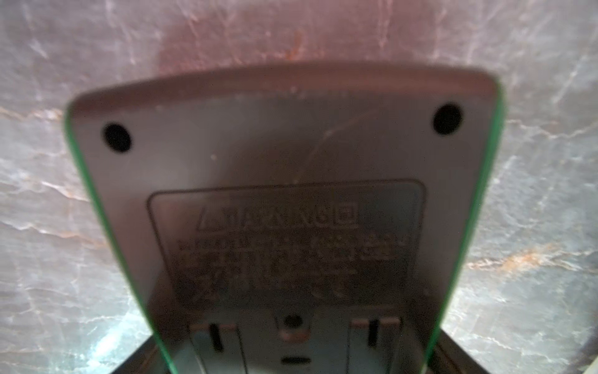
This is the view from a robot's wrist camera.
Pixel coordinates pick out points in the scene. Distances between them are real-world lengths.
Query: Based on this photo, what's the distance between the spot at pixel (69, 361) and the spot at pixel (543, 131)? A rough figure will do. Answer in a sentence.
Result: The straight-line distance between the spot at pixel (69, 361) and the spot at pixel (543, 131) is 23 cm.
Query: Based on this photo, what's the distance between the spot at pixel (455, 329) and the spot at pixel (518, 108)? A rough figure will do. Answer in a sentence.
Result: The straight-line distance between the spot at pixel (455, 329) and the spot at pixel (518, 108) is 10 cm.
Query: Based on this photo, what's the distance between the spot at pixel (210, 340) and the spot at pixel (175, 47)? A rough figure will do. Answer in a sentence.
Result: The straight-line distance between the spot at pixel (210, 340) and the spot at pixel (175, 47) is 8 cm.
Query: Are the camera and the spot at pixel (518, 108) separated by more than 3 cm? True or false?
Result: True
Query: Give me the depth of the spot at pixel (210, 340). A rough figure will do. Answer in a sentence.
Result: The estimated depth of the spot at pixel (210, 340) from the camera is 6 cm.
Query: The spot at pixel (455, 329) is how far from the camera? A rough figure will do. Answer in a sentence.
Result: The spot at pixel (455, 329) lies at roughly 10 cm from the camera.
